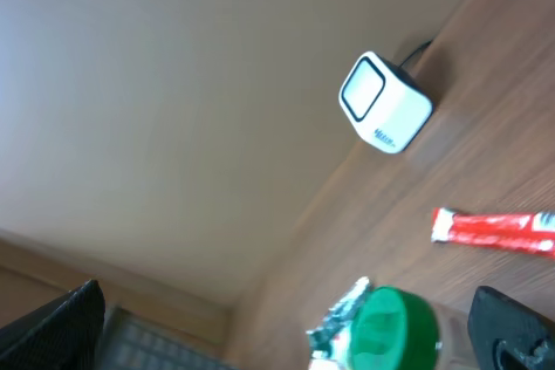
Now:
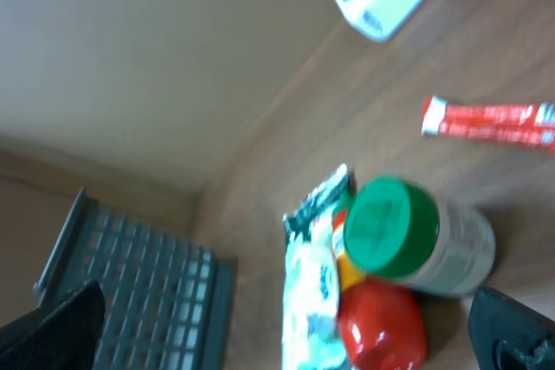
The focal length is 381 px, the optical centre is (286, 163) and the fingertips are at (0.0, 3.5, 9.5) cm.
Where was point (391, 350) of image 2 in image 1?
out of view
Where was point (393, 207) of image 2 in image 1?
[391, 320]
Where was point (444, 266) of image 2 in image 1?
out of view
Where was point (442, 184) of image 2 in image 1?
[454, 295]
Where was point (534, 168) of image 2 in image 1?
[541, 276]
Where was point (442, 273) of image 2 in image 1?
out of view
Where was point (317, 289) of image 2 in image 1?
out of view
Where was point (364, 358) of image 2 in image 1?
out of view
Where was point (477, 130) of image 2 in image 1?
[481, 239]
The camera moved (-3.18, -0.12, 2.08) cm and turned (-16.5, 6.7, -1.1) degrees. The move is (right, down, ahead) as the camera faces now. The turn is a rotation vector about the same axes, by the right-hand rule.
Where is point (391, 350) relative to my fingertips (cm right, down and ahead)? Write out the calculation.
Match in image 1: out of view, so can't triangulate
Estimated depth: about 25.4 cm
Right of the camera: about 7.1 cm
Down from the camera: about 12.6 cm
Offset = (right, down, depth) - fingertips = (7.1, 12.6, 25.4) - (0.0, 3.5, 9.5) = (7.1, 9.1, 15.9) cm
Between the fingers? no
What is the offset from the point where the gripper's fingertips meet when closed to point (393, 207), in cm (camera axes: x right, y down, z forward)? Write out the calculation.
Match in image 1: (391, 320)
Lens distortion: small
With the camera's turn undone = (391, 320) rotated by (16.5, -6.7, 1.1) degrees = (337, 201)
Shift in x = 337 - 393 = -56 px
Pixels from centre = 337 - 286 = 51 px
Depth = (focal length * move right - pixels from centre * move ahead) / shift = (381 * (-3.18) - 51 * 2.08) / (-56) = (-1211.58 - 106.08) / (-56) = -1317.66 / (-56) = 23.5 cm
Right of the camera = (x - centre x) * depth / focal length = (393 - 286) * 23.5 / 381 = 6.6 cm
Down from the camera = (y - centre y) * depth / focal length = (207 - 163) * 23.5 / 381 = 2.7 cm
Offset = (right, down, depth) - fingertips = (6.6, 2.7, 23.5) - (0.0, 3.5, 9.5) = (6.6, -0.8, 14.0) cm
Between the fingers? no
